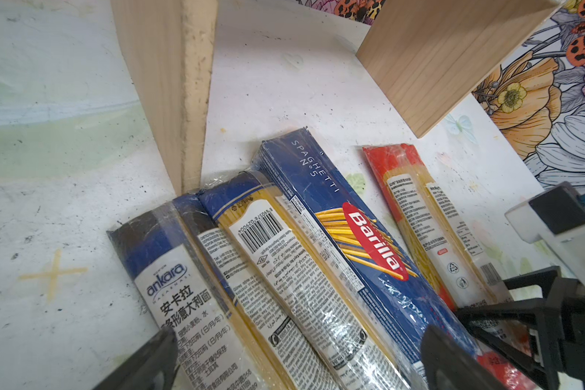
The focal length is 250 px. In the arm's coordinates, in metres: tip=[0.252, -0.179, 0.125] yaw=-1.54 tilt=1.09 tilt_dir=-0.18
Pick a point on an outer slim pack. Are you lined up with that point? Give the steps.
Outer slim pack: pixel (374, 267)
Spot straight below the gripper: (252, 356)
Gap right in the image: about 0.099 m
Gap up in the image: about 0.064 m
Image right, in the arm's axes = (cos(yaw), sin(yaw)) = (cos(-1.54), sin(-1.54)) = (0.031, -1.000)
Image up, in the arm's axes = (-sin(yaw), cos(yaw)) = (1.000, 0.031)
Move = gap right * image right + gap up * image up = 0.099 * (0.031, -1.000) + 0.064 * (1.000, 0.031) = (0.067, -0.097) m
New position = tip + move = (0.252, -0.179) + (0.067, -0.097) = (0.319, -0.276) m
Distance to move = sqrt(0.067^2 + (-0.097)^2) = 0.118 m
Lined up (within 0.02 m)? 0.118 >= 0.02, so no
